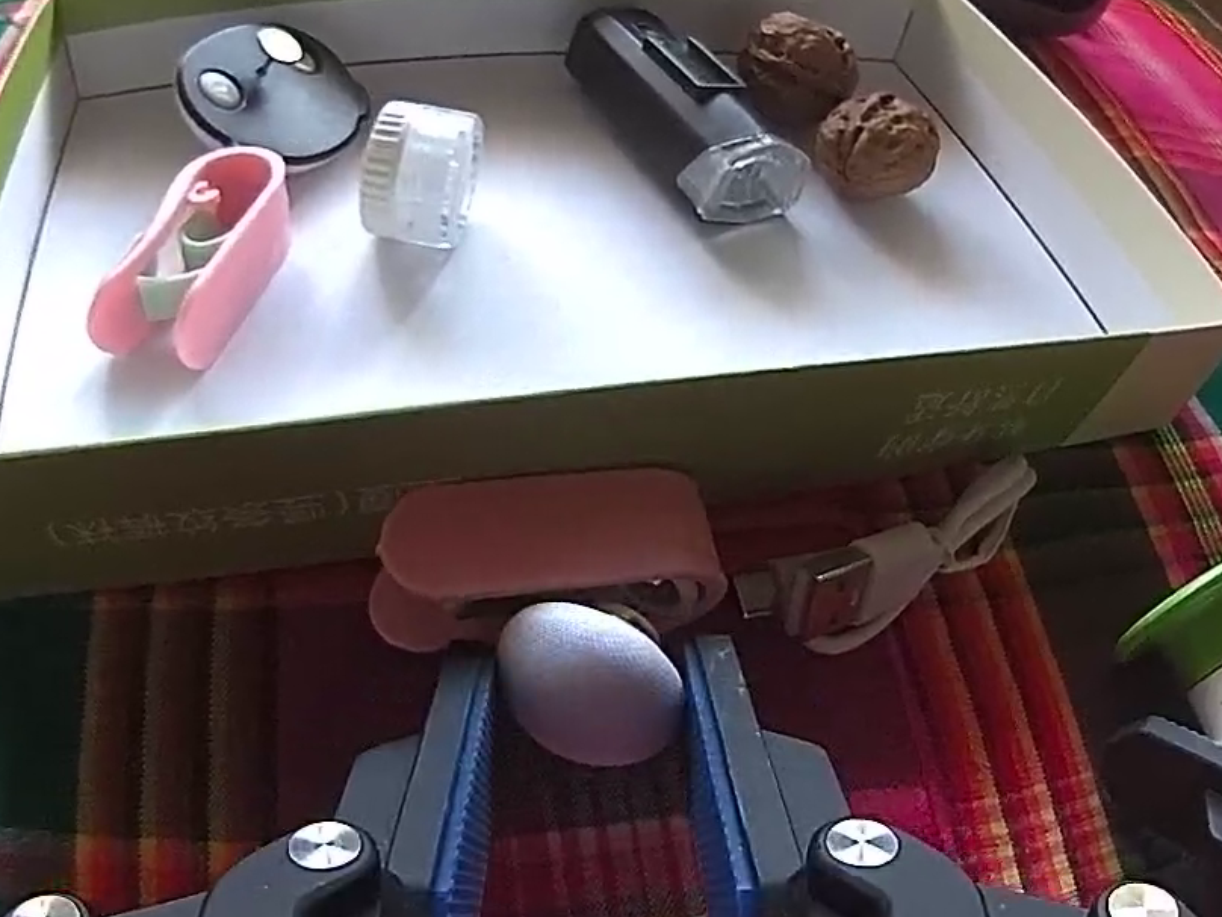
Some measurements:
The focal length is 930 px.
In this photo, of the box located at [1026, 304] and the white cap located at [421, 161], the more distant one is the box.
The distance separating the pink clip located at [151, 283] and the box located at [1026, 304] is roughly 7.3 inches.
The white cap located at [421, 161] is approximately 0.8 inches in width.
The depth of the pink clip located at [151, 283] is 5.9 inches.
